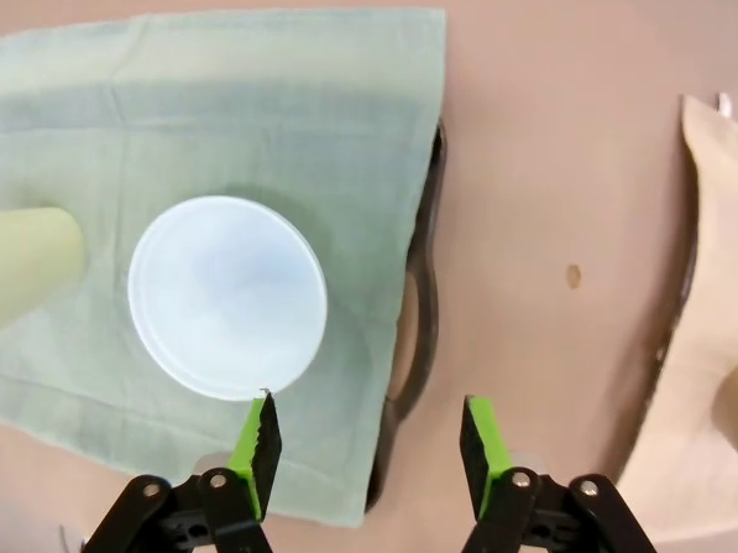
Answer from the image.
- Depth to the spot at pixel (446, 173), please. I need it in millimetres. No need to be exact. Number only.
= 264
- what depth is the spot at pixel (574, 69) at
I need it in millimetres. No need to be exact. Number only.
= 243
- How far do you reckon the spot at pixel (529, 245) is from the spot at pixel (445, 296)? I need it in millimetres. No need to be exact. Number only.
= 63
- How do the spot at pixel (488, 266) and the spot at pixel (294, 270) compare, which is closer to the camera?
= spot at pixel (294, 270)
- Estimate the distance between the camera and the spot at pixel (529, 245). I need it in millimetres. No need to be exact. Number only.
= 271
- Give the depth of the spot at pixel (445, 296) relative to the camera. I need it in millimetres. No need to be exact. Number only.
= 281
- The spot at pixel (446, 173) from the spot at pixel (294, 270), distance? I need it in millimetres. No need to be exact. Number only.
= 110
